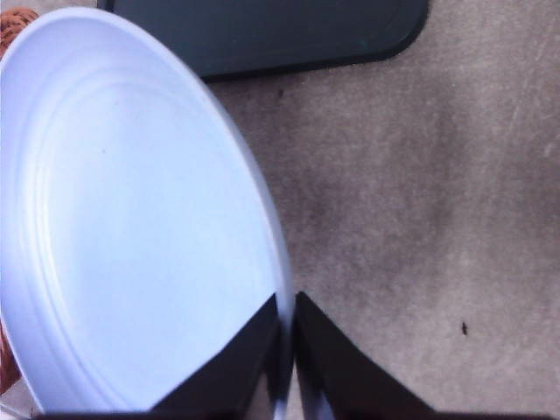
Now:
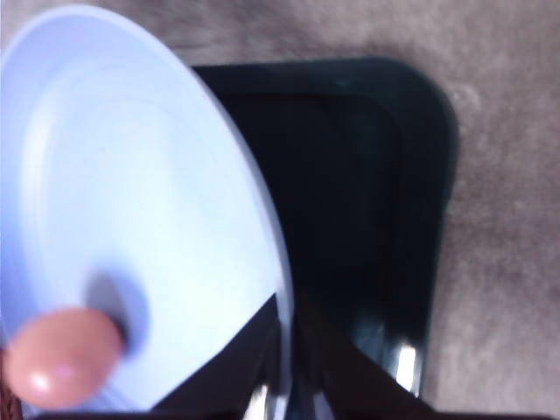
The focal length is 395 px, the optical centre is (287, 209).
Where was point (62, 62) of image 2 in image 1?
out of view
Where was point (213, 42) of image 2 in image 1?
out of view
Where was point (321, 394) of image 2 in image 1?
on the gripper
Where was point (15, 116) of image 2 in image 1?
out of view
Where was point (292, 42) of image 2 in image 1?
out of view
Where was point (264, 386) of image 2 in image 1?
on the gripper
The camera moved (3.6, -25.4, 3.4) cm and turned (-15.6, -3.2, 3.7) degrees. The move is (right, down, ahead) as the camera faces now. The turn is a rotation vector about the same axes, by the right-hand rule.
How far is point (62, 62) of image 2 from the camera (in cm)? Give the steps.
Match in image 1: out of view, so can't triangulate
Depth by eye ~ 15.9 cm
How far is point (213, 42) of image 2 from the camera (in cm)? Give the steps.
Match in image 1: out of view, so can't triangulate
Depth by eye ~ 14.0 cm
